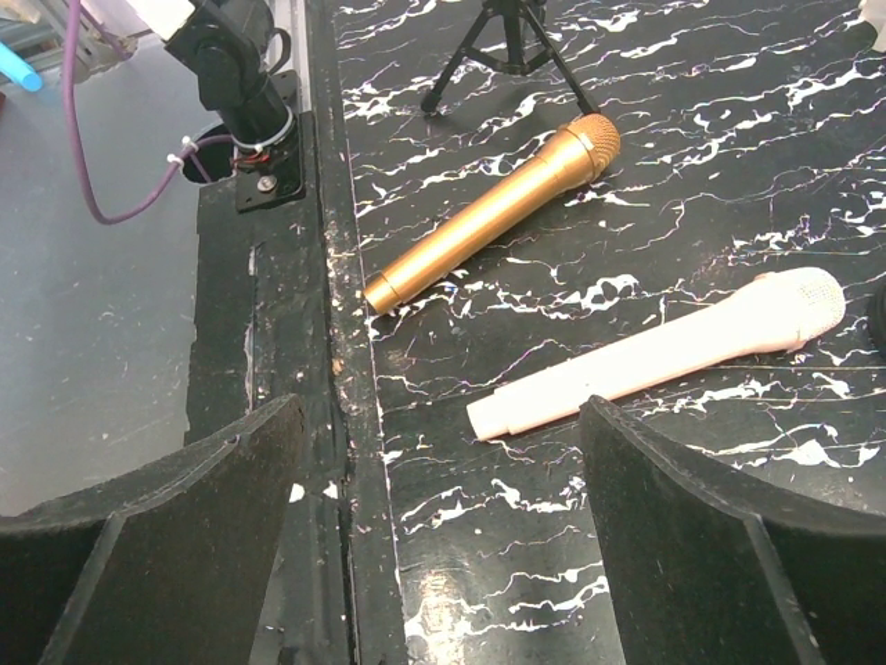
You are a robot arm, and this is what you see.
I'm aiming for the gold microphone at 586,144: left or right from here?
The answer is right.
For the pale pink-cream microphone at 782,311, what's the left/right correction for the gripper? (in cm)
About 20.0 centimetres right, I think.
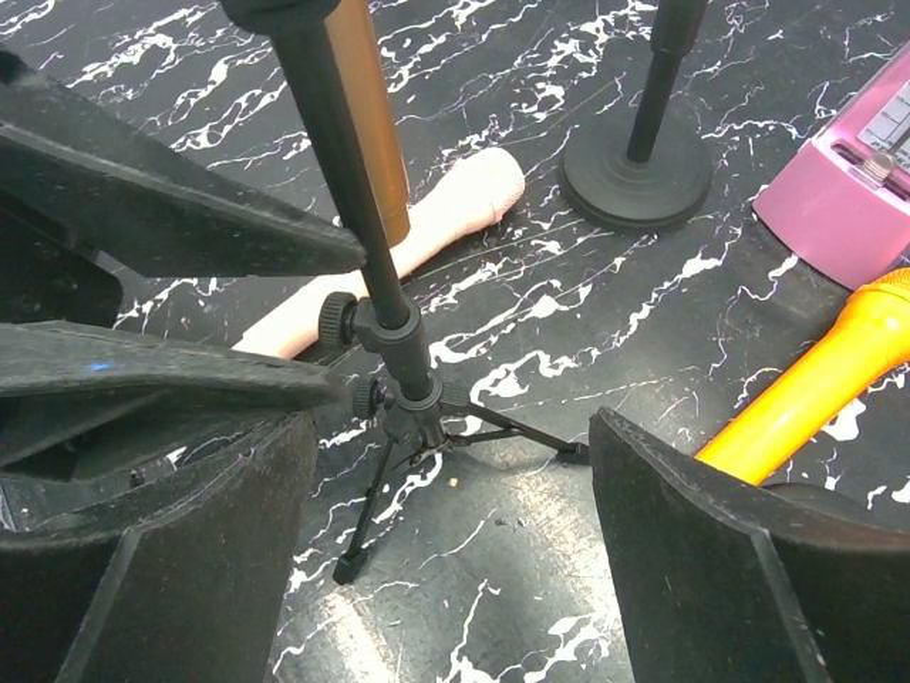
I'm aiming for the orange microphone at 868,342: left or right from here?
The answer is right.
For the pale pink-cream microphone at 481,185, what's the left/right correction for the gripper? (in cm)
About 1.8 centimetres right, I think.
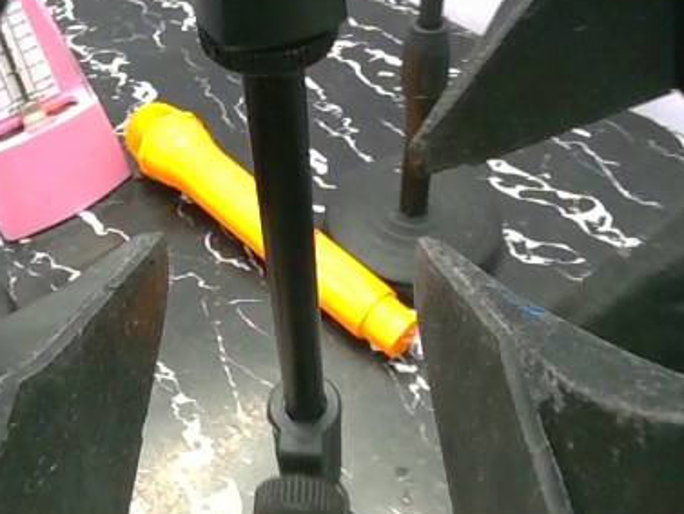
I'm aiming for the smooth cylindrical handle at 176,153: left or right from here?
The answer is left.
